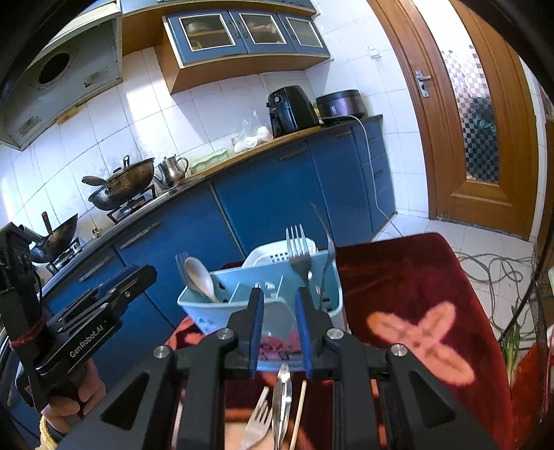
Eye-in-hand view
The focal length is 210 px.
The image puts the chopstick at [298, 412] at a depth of 0.184 meters.
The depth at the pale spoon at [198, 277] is 0.272 meters.
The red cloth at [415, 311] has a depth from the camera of 0.249 meters.
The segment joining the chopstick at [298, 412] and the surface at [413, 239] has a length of 0.384 meters.
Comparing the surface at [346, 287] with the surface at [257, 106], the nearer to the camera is the surface at [346, 287].
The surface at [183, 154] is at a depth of 1.021 meters.
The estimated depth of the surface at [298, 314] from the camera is 0.100 meters.
